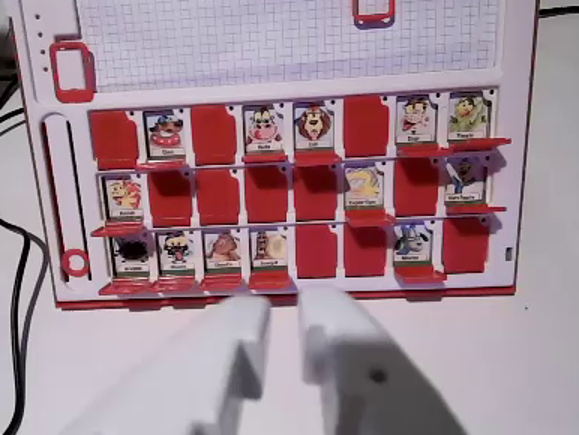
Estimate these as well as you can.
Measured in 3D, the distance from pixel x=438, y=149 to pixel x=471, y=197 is 41 mm.
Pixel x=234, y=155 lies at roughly 330 mm from the camera.
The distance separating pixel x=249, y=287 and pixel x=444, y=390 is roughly 136 mm.
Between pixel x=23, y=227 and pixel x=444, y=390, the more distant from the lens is pixel x=23, y=227.
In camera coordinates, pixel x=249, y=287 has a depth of 339 mm.
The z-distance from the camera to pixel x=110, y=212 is 339 mm.
